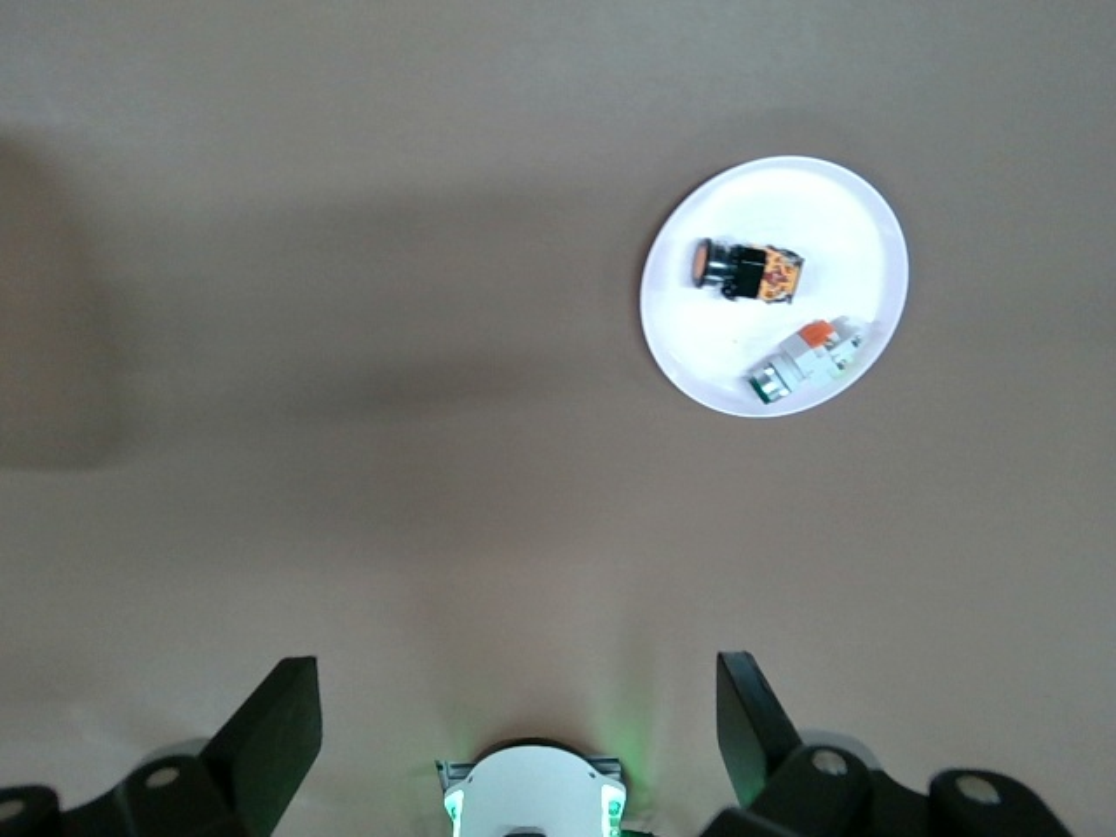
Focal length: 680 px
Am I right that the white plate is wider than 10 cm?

yes

